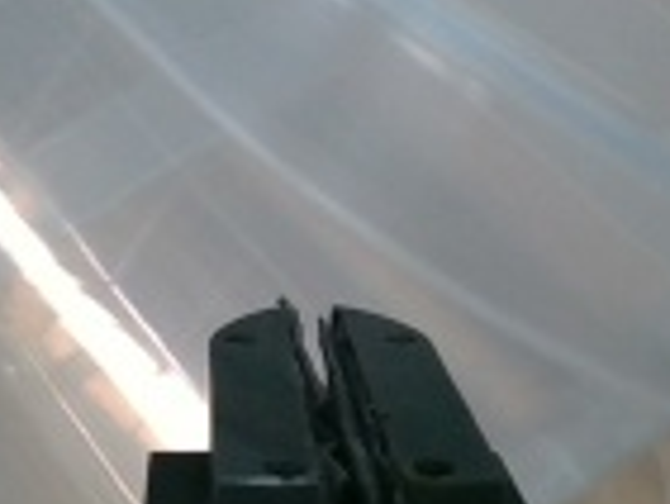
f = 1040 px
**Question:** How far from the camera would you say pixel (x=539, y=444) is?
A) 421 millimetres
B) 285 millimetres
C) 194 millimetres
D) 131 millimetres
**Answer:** B)

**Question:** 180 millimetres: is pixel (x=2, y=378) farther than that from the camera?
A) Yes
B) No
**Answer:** A)

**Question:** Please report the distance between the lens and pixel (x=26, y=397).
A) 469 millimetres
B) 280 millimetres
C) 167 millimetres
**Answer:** B)

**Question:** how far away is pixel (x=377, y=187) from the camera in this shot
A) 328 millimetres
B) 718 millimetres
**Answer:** A)

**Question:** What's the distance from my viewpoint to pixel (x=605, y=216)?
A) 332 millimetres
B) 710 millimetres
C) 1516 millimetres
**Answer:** A)

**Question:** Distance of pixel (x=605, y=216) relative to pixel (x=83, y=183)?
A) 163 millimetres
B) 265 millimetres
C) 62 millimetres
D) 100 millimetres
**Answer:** A)

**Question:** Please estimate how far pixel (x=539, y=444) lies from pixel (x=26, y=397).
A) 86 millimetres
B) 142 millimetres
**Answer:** B)

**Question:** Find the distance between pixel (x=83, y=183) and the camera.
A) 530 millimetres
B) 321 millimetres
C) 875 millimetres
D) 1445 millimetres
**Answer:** B)

